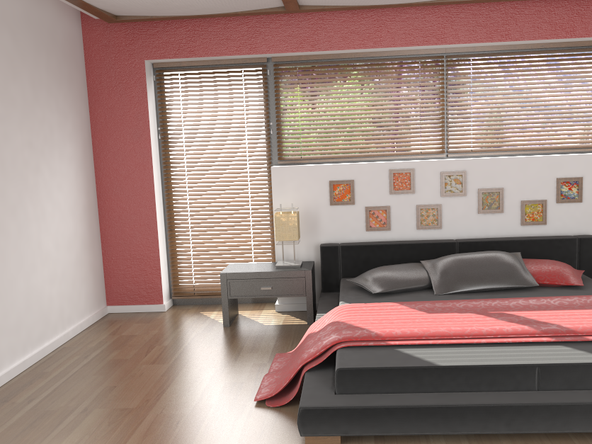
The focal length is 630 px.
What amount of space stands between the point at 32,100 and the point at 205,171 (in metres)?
1.57

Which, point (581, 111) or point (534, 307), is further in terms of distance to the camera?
point (581, 111)

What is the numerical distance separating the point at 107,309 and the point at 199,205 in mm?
1190

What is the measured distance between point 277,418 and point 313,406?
0.41 metres

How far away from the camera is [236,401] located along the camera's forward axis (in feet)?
11.0

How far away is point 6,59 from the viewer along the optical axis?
13.3ft

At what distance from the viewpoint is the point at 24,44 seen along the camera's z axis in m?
4.27

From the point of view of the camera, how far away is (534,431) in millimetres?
2686

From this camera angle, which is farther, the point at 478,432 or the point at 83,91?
the point at 83,91

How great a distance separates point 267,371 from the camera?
3.79m

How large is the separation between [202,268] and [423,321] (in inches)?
102

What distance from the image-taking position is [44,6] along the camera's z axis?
15.0 ft

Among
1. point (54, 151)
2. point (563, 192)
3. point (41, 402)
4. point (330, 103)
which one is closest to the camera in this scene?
point (41, 402)

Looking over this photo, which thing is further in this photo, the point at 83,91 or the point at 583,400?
the point at 83,91

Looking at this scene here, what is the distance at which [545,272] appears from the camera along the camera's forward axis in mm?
4322

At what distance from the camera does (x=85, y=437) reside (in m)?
3.00

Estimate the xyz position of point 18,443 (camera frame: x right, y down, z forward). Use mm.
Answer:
(-1310, 1048, 2974)

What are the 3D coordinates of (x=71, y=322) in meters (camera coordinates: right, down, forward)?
(-1.69, 0.76, 4.78)

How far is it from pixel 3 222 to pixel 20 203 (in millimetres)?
244

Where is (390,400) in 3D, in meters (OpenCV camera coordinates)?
(0.42, 0.80, 2.79)

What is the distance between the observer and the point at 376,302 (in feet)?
13.4

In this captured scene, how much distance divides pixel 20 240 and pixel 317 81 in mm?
2624

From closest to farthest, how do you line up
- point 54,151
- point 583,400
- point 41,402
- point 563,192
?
1. point 583,400
2. point 41,402
3. point 54,151
4. point 563,192
